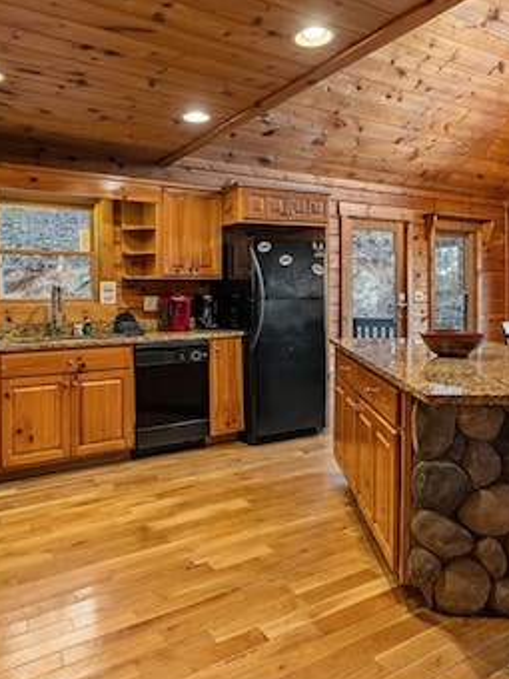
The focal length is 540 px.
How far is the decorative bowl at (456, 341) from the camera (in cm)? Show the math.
Endpoints: (422, 340), (483, 340)
Actual span ≈ 28.8 cm
Span in the image = 483 - 422 = 61 px
Distance = focal length · actual span / span in the image = 540 · 28.8 / 61 = 255.0 cm
